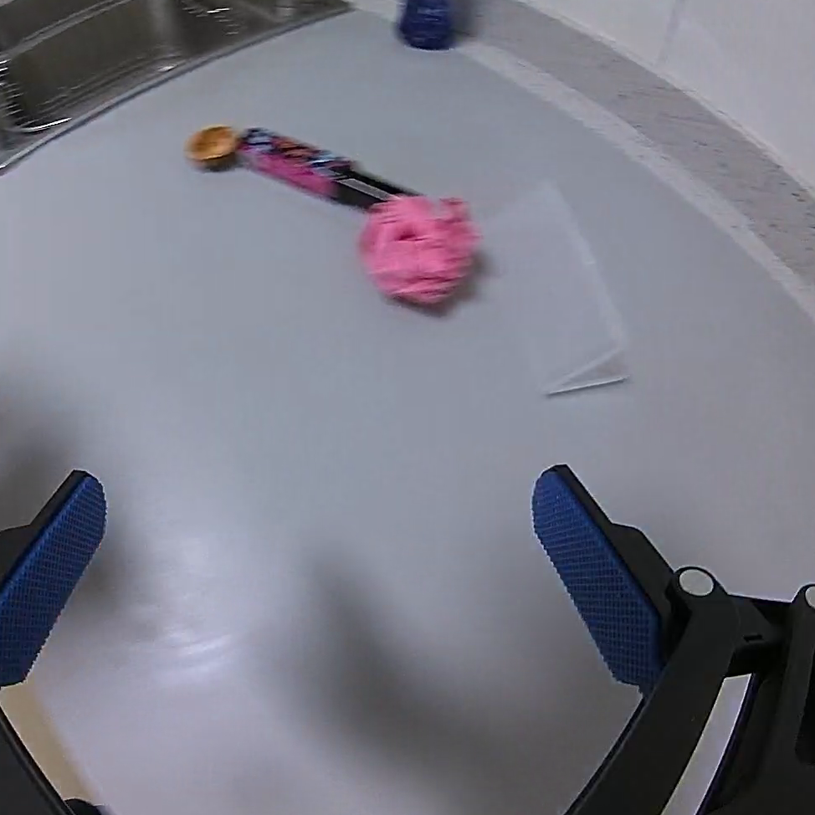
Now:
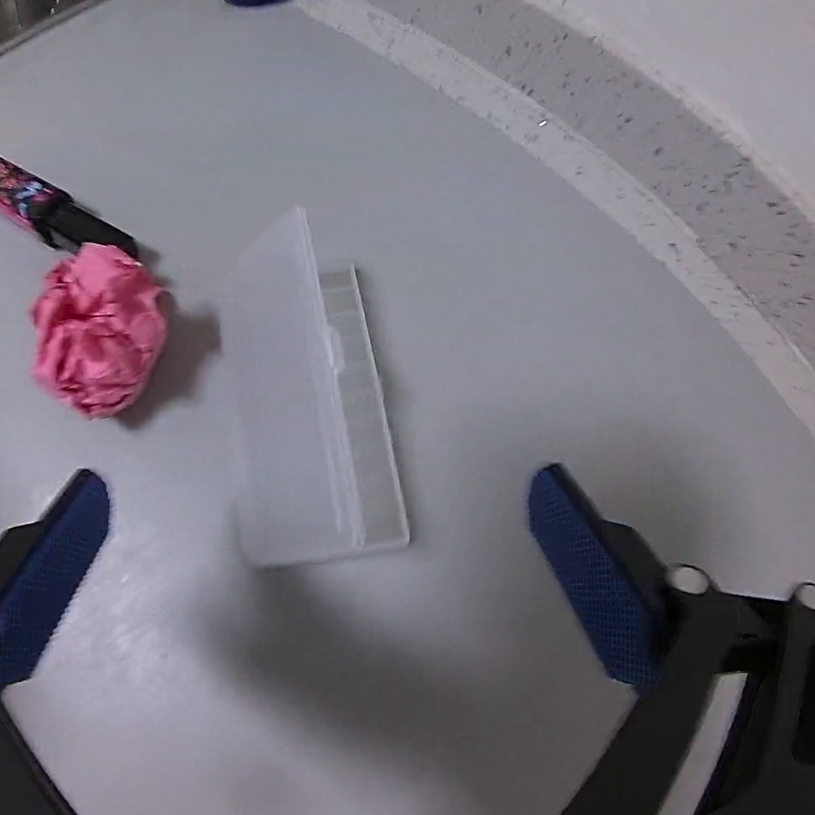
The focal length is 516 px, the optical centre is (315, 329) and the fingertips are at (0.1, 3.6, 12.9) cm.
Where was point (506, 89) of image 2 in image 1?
[620, 123]
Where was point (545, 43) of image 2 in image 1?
[646, 92]
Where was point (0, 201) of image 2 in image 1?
[289, 165]
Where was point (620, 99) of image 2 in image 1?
[696, 130]
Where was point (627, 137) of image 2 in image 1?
[701, 156]
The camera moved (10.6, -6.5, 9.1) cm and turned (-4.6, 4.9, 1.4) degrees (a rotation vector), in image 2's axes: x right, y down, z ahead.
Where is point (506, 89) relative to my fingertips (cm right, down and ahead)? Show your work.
In image 1: (620, 123)
Lens distortion: too large to triangulate
Estimated depth ≈ 26.1 cm
Right of the camera ≈ 11.1 cm
Down from the camera ≈ -13.9 cm
From the fingertips = (right, down, depth) - fingertips = (11.1, -13.9, 26.1) - (0.1, 3.6, 12.9) = (11.0, -17.5, 13.2) cm
Between the fingers? no
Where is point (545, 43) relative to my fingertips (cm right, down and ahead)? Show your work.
In image 1: (646, 92)
Lens distortion: too large to triangulate
Estimated depth ≈ 22.2 cm
Right of the camera ≈ 12.2 cm
Down from the camera ≈ -15.1 cm
From the fingertips = (right, down, depth) - fingertips = (12.2, -15.1, 22.2) - (0.1, 3.6, 12.9) = (12.1, -18.7, 9.3) cm
Between the fingers? no
